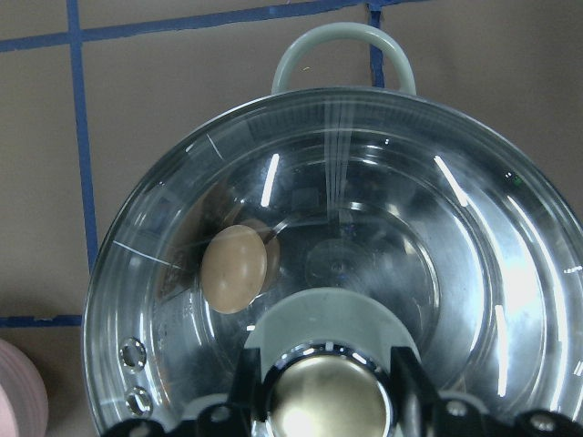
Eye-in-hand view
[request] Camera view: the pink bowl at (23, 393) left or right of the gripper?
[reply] Left.
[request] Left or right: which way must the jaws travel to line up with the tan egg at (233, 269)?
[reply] Left.
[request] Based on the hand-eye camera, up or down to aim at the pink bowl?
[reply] Down.
